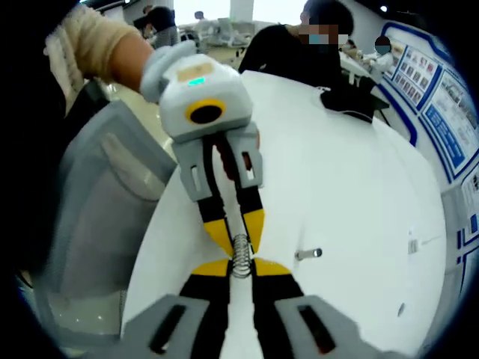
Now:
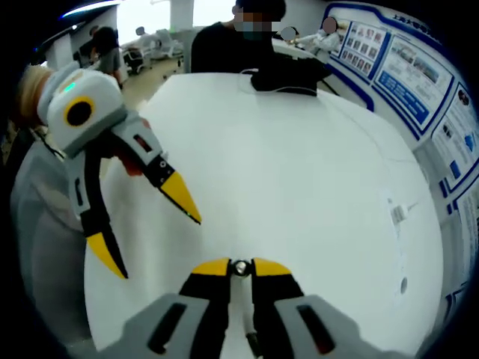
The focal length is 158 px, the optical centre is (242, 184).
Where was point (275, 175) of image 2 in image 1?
[336, 189]
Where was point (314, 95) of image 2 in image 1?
[370, 122]
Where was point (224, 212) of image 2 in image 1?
[297, 208]
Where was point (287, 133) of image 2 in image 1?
[347, 155]
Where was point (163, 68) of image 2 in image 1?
[220, 55]
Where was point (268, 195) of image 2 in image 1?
[329, 203]
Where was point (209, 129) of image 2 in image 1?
[288, 135]
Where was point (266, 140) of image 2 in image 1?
[332, 158]
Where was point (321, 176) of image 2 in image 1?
[366, 197]
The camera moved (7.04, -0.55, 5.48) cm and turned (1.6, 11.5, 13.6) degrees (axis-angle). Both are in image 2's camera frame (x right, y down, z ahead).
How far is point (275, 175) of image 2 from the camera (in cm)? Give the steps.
In image 1: (336, 189)
Lens distortion: too large to triangulate
Depth by eye: about 23.9 cm
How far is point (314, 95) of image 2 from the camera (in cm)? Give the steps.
In image 1: (370, 122)
Lens distortion: too large to triangulate
Depth by eye: about 43.4 cm
